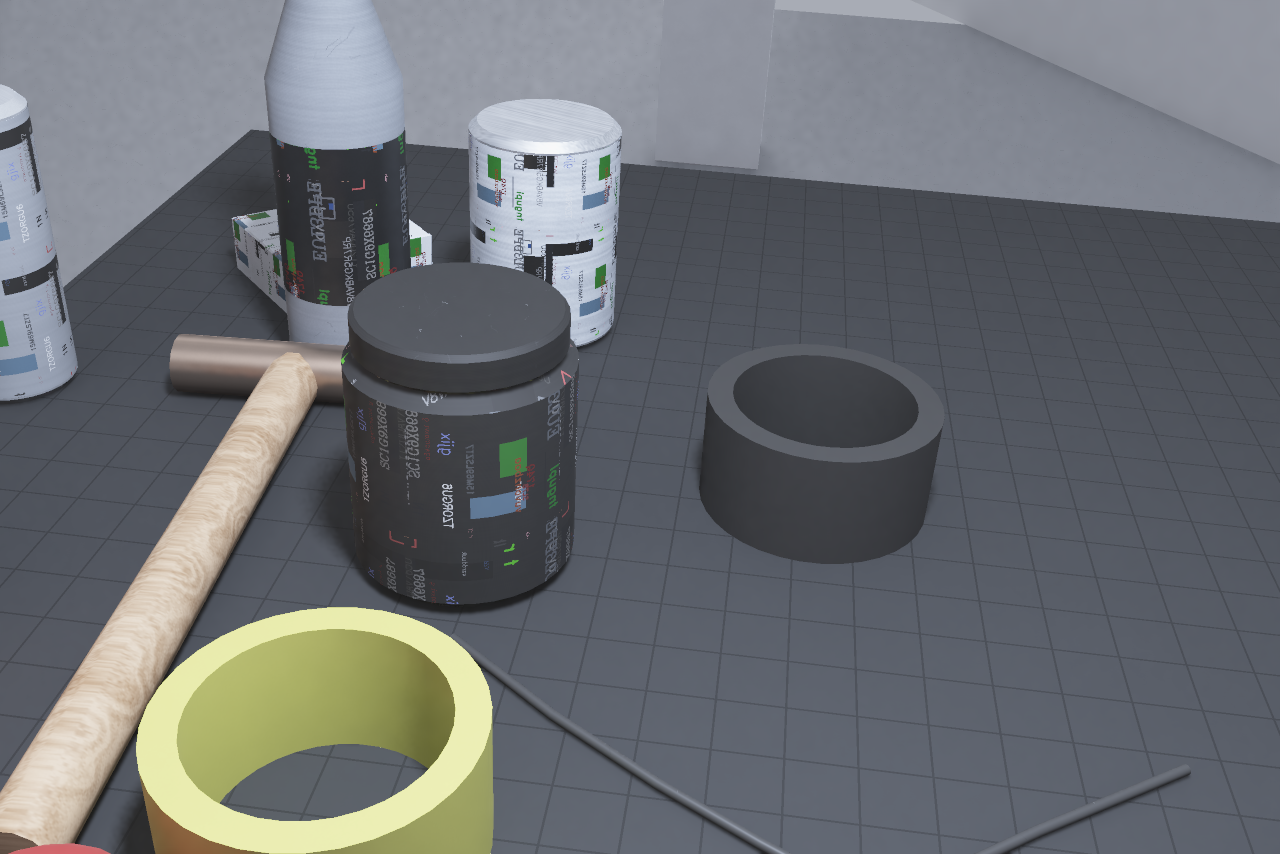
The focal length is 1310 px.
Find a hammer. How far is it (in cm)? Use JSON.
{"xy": [167, 580], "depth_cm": 45.4}
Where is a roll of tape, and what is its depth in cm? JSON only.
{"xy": [313, 704], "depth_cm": 41.5}
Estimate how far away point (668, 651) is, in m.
0.47
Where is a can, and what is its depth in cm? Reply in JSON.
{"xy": [549, 201], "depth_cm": 61.6}
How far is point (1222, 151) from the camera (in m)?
3.64
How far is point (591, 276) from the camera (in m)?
0.65
